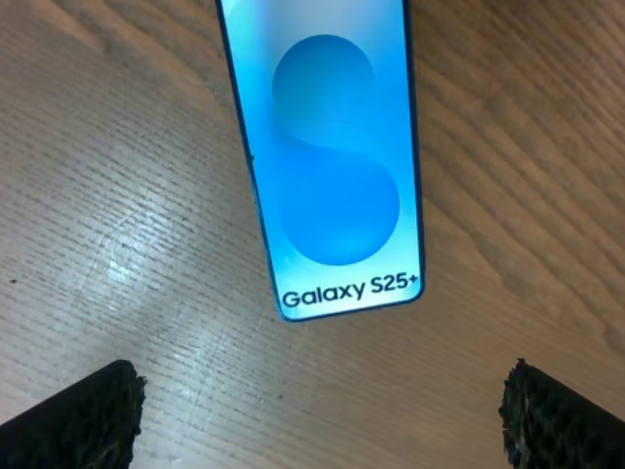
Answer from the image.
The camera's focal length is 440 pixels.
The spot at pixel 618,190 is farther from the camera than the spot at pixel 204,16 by 0.045 m.
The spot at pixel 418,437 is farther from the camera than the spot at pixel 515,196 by 0.050 m.
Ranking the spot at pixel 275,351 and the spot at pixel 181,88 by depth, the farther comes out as the spot at pixel 275,351.
